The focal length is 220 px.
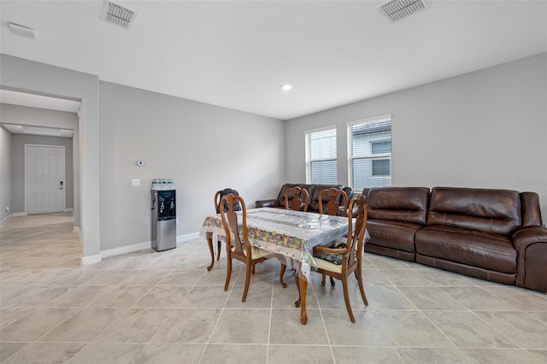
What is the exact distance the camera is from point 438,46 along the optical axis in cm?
266

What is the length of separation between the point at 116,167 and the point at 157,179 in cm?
63

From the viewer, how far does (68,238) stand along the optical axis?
176 inches

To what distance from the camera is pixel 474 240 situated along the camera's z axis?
260cm

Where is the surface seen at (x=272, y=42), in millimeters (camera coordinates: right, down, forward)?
(-15, -1596, 2514)

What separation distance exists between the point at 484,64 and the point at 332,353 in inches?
163

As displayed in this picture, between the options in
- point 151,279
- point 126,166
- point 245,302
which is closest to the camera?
point 245,302

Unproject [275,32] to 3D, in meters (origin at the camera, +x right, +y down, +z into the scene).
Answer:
(0.02, -1.59, 2.33)

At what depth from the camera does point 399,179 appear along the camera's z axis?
4.17m

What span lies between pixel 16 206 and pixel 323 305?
32.3 ft

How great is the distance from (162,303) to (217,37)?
2.84 metres

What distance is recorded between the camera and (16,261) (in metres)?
3.22

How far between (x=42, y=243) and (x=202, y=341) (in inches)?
177

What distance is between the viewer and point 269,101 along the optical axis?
4.53 meters

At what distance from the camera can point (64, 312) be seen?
2.04 m

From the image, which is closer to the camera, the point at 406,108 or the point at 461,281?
the point at 461,281

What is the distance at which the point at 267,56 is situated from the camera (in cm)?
282

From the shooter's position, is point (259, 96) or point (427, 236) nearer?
point (427, 236)

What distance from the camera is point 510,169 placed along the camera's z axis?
10.2 feet

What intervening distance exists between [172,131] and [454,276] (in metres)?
4.85

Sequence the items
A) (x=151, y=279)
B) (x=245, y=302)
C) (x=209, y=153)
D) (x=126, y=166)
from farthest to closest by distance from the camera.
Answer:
(x=209, y=153)
(x=126, y=166)
(x=151, y=279)
(x=245, y=302)

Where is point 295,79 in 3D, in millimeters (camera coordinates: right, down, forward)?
(350, -1641, 3535)

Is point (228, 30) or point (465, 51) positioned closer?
point (228, 30)
